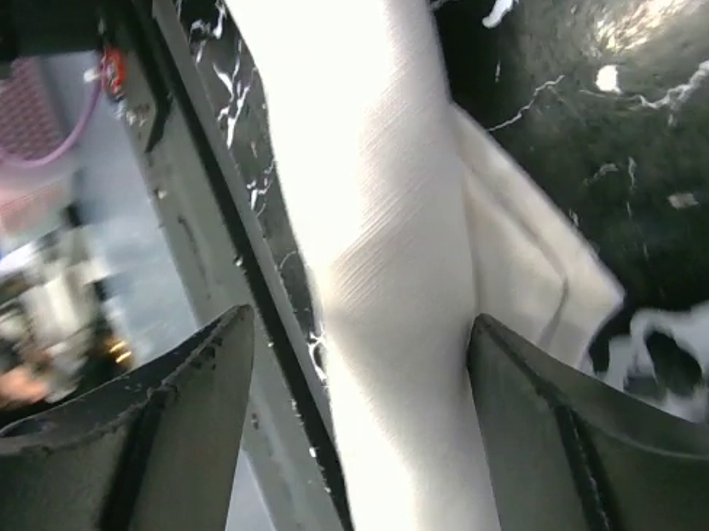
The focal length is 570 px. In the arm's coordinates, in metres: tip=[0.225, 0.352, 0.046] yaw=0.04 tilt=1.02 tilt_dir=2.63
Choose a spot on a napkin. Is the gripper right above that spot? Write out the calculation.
Napkin: at (378, 256)
Where the gripper would land: (355, 322)
Offset right in the image ≈ 0.005 m
Offset up in the image ≈ 0.020 m
Image right, in the arm's axes = (cos(yaw), sin(yaw)) = (cos(0.04), sin(0.04)) = (0.999, 0.040)
Image up, in the arm's axes = (-sin(yaw), cos(yaw)) = (-0.040, 0.999)
Move = offset right × image right + offset up × image up = 0.005 × (0.999, 0.040) + 0.020 × (-0.040, 0.999) = (0.004, 0.020) m
New position = tip + move = (0.225, 0.352) + (0.004, 0.020) = (0.229, 0.372) m
Length of the move = √(0.004² + 0.020²) = 0.02040 m
Lined up (within 0.02 m)? 0.02040 ≥ 0.02, so no
